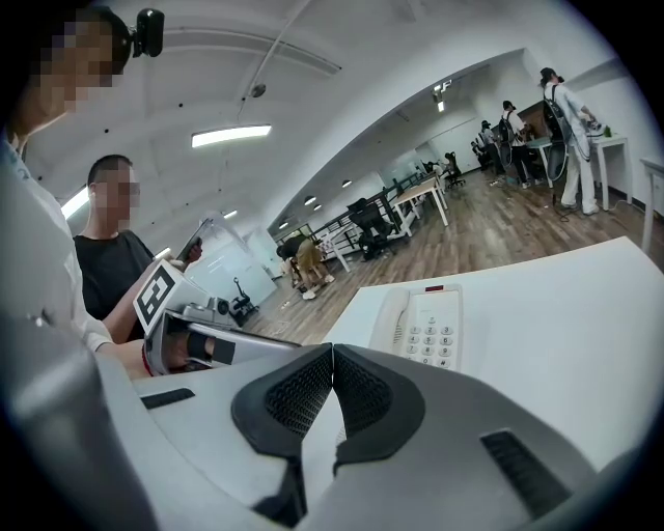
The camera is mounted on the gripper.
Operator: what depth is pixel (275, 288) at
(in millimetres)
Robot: It's 5269 millimetres away.
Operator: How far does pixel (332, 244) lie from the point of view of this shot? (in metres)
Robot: The camera is 2.782 metres from pixel (332, 244).
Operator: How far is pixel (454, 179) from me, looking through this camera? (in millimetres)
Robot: Maybe 3903 millimetres.
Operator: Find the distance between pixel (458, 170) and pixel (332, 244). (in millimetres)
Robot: Around 4812 millimetres, point to point.
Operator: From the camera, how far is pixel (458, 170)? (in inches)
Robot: Maybe 145.2 inches.
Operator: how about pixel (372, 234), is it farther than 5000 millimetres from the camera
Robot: No.
